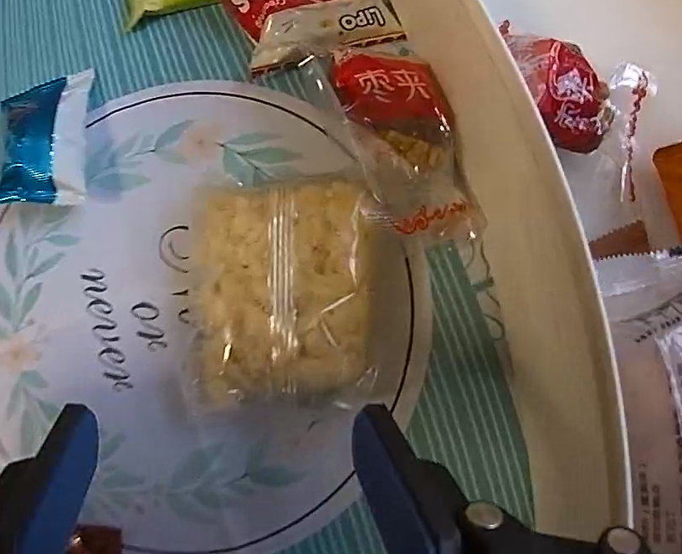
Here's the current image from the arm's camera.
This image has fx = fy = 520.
Relative to the camera, pixel <324, 24> sits at a depth of 19.1 cm.
Relative to the camera, pixel <480, 292> sits at a depth of 18.5 cm.
Relative to the camera, pixel <664, 316> sits at a depth of 12.2 cm.
Relative to the camera, pixel <151, 424> sits at a depth of 18.0 cm.
Relative to the camera, pixel <49, 290> sits at a depth of 19.4 cm.
Relative to the camera, pixel <619, 448> sits at a depth of 8.7 cm.
Measured in 3D, the distance from pixel <49, 290> to pixel <324, 24> is 16.3 cm.
